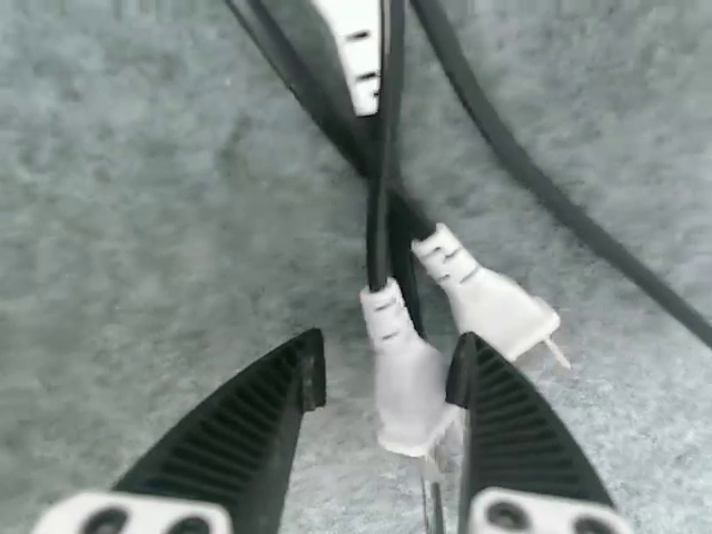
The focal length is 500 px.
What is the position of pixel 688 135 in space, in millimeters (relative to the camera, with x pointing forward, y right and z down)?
(124, 79, -33)

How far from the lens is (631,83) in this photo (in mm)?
116

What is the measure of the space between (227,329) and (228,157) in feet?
0.14

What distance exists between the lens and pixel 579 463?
86 mm

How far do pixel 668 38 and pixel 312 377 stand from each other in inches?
4.38

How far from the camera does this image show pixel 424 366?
0.12 meters

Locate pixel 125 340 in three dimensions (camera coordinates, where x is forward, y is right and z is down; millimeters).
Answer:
(119, -57, 17)

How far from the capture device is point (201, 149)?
106 millimetres

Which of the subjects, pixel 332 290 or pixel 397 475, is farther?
pixel 397 475

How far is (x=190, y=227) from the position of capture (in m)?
0.11

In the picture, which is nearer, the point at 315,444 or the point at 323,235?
the point at 323,235

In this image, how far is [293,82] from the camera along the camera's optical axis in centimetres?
10.3

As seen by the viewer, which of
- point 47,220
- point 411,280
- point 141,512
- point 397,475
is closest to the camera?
point 141,512

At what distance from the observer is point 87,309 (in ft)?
0.38

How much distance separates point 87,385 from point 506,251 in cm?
10.8

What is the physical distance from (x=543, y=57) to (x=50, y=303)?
0.400 ft

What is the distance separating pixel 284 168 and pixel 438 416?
0.07 m

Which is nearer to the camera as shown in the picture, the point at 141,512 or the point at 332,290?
the point at 141,512

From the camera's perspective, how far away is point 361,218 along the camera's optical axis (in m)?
0.12

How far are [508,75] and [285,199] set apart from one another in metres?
0.06

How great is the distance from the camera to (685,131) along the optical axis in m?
0.12

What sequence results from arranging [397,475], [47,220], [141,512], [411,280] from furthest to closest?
[397,475] → [411,280] → [47,220] → [141,512]

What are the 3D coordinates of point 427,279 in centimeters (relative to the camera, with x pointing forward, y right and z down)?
(12.9, 1.6, 0.3)
